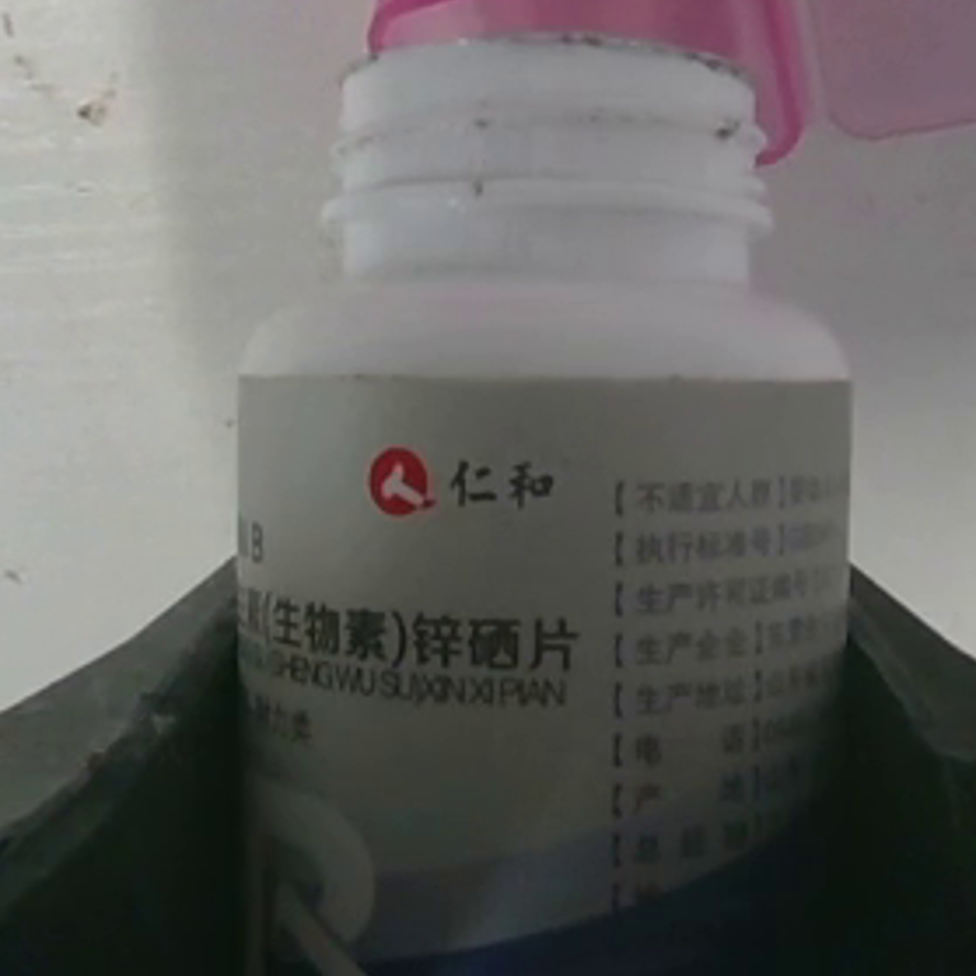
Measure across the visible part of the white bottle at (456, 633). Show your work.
Physical size ≈ 4.6 cm
Edges: (243, 633), (841, 633)
Size in the image = 841 - 243 = 598 px
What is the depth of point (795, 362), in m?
0.10
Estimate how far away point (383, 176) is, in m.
0.10
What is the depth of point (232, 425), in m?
0.18
